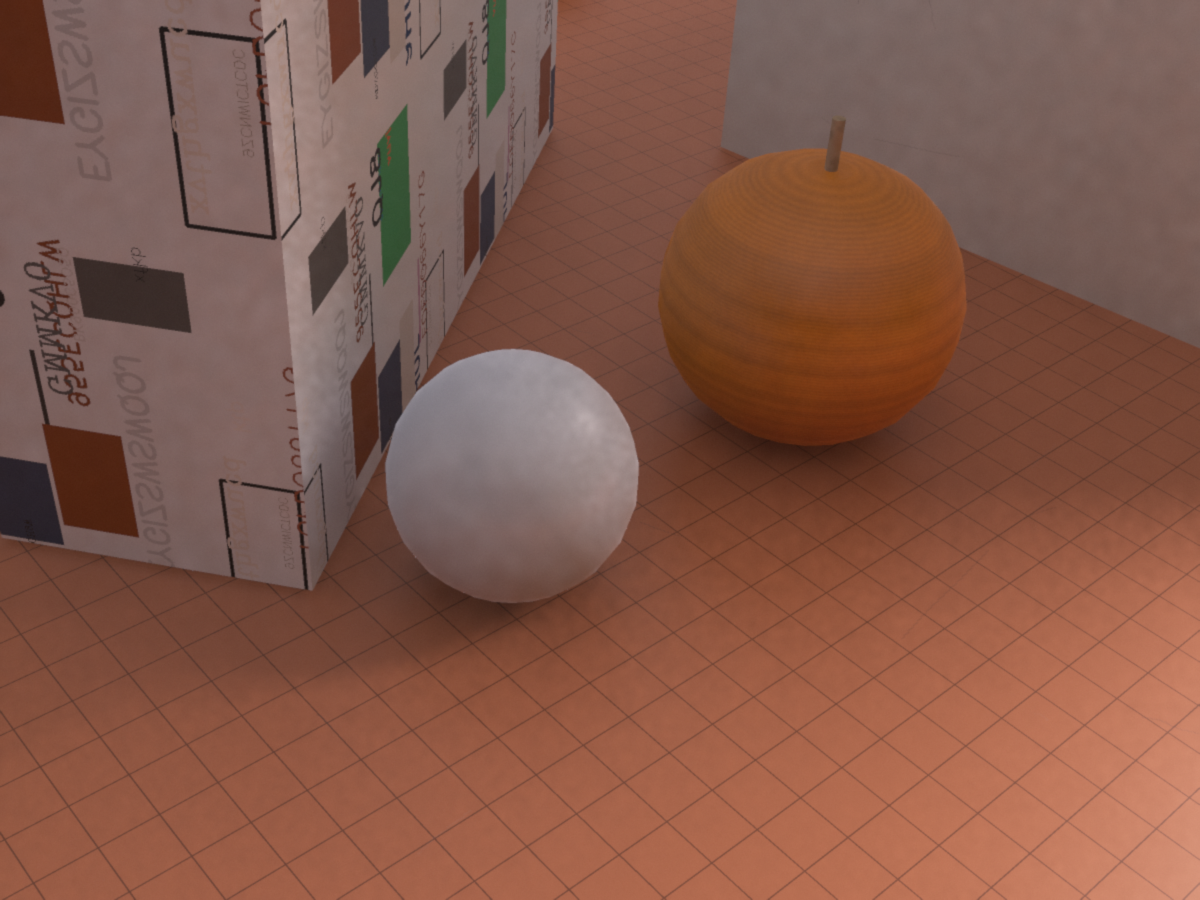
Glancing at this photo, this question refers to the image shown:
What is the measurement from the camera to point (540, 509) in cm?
22.6

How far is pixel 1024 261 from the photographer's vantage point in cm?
35.5

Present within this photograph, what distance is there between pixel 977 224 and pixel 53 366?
226 mm

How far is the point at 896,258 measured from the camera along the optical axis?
0.854 feet

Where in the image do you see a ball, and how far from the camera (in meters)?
(512, 476), 0.225 meters

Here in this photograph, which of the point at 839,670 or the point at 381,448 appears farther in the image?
the point at 381,448

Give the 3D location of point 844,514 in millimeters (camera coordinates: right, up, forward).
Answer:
(47, -12, 277)

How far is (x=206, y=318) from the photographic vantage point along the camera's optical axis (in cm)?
22.1

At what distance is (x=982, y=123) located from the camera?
347 mm

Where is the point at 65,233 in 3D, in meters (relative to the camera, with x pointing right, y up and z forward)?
(-0.080, 0.032, 0.216)

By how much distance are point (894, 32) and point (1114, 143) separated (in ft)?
0.200

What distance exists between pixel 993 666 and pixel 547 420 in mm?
88

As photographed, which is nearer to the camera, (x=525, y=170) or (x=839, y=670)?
(x=839, y=670)

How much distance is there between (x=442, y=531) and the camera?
0.229m

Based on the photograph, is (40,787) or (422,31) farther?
(422,31)

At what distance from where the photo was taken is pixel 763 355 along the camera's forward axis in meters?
0.263

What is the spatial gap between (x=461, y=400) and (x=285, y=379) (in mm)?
27

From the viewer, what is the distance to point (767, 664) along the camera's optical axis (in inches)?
9.59
